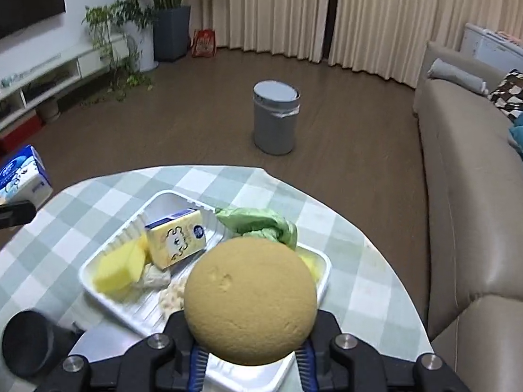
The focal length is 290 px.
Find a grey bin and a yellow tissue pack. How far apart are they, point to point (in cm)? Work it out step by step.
Grey bin: pixel (276, 100), depth ≈ 112.8 cm
Yellow tissue pack: pixel (174, 237), depth ≈ 34.2 cm
Difference across the image ≈ 53.5 cm
Depth difference = 112.8 − 34.2 = 78.6 cm
Distance = √(difference across the image² + depth difference²) = √(53.5² + 78.6²) = 95.1 cm
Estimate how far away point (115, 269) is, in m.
0.31
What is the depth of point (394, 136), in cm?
152.9
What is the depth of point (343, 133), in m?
1.51
